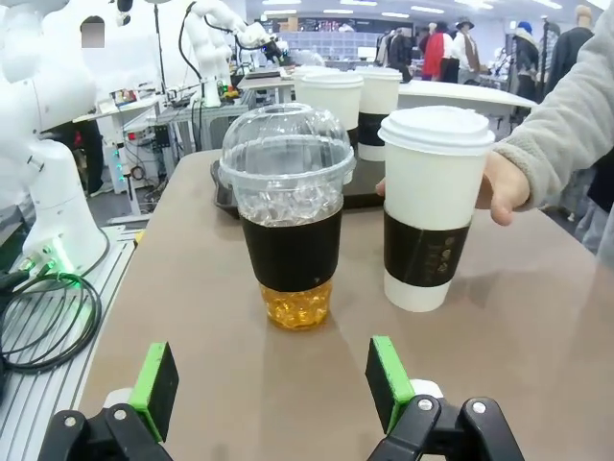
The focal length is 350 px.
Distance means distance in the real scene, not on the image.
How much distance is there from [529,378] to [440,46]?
5.92 metres

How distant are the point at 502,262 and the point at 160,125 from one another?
2.24 m

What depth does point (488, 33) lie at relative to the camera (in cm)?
495.2

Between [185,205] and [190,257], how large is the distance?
0.494 ft

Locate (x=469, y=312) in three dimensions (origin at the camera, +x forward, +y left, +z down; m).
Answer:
(0.297, -0.152, 0.069)

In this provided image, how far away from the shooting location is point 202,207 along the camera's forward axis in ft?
1.65

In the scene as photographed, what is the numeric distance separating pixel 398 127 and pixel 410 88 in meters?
1.71

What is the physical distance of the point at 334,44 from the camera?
5786 mm

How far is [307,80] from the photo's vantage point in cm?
45.9

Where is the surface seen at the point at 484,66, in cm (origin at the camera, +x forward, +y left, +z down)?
(493.7, -304.8, -295.7)

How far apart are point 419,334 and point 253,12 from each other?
6.62 meters

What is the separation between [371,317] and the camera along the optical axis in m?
0.30

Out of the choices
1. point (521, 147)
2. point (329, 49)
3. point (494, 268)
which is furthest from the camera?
point (329, 49)

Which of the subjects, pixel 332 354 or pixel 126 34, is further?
pixel 126 34

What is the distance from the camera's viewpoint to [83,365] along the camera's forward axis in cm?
41.6

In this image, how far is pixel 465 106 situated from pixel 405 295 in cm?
177.9

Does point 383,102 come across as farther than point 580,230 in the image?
No

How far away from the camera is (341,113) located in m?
0.48

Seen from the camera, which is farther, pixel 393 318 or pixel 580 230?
pixel 580 230

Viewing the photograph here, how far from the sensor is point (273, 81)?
6.756ft

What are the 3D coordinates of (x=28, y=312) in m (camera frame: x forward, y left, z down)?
(0.493, 0.527, 0.139)

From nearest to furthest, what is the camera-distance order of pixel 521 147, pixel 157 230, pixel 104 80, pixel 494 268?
1. pixel 521 147
2. pixel 494 268
3. pixel 157 230
4. pixel 104 80

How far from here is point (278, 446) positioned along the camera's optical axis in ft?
0.66
